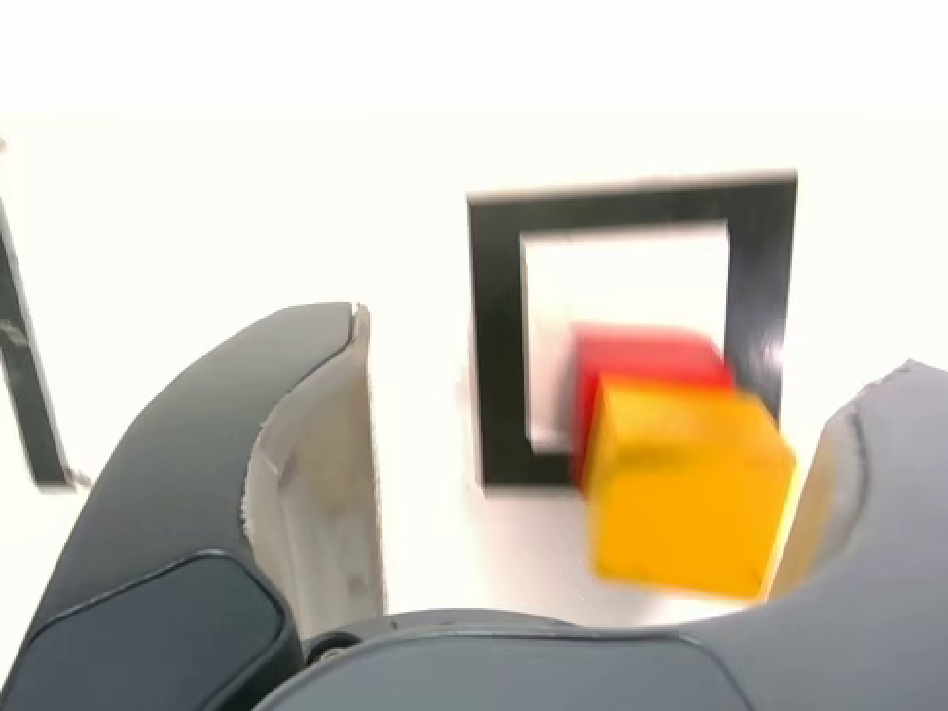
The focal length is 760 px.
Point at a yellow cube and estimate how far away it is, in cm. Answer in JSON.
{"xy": [690, 478], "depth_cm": 17.3}
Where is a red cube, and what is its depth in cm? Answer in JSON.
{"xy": [672, 357], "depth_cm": 22.4}
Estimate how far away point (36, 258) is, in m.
0.28
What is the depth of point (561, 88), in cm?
22.6
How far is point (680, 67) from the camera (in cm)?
21.8
